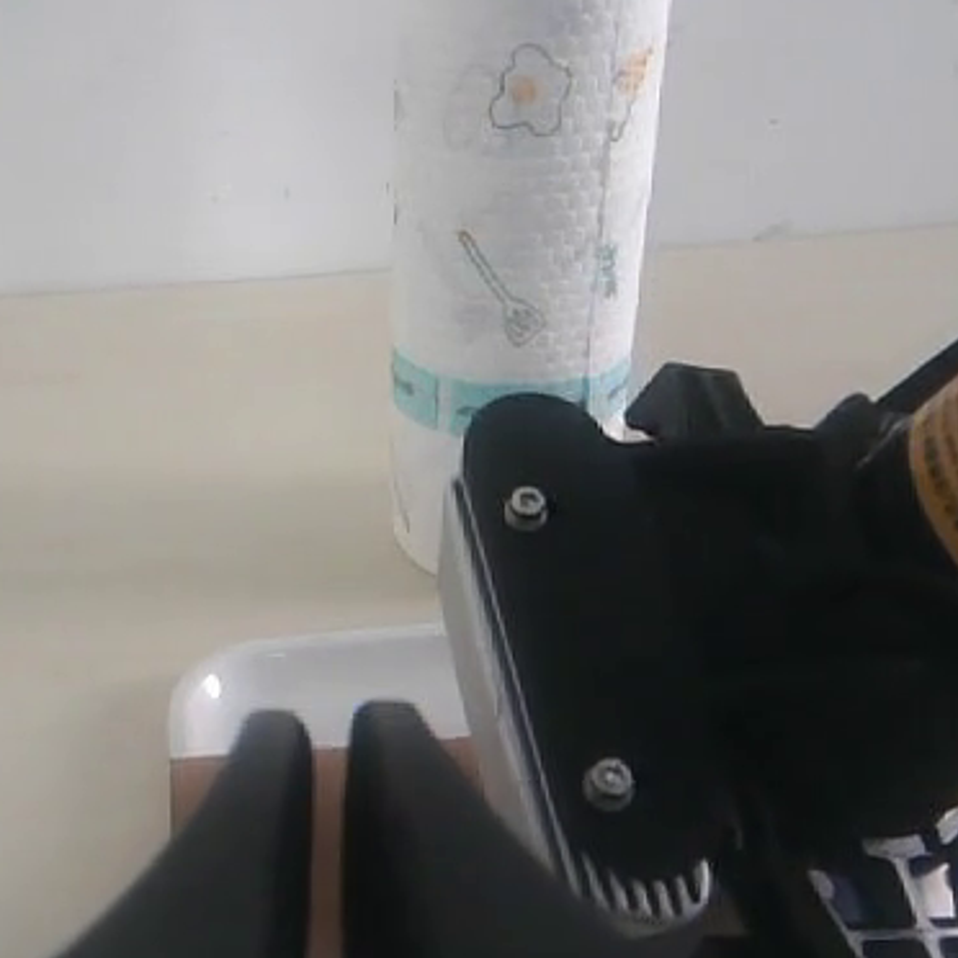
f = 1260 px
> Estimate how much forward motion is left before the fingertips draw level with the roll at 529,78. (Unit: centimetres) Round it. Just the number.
27
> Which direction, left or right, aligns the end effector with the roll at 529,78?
right
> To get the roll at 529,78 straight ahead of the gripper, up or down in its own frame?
up
